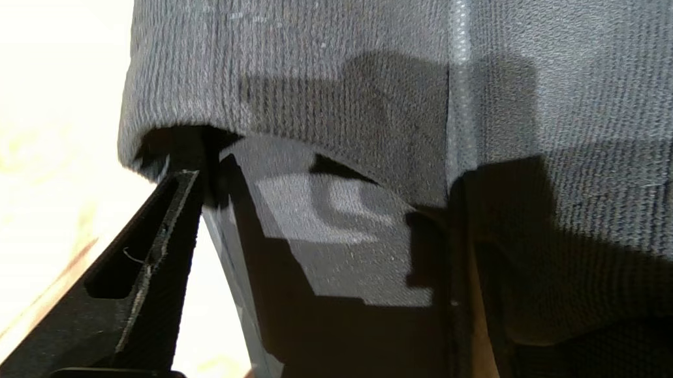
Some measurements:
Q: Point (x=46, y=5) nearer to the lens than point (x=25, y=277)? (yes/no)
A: Yes.
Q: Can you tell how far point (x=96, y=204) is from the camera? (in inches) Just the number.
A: 6.7
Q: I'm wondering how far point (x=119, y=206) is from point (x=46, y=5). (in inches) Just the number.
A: 3.3
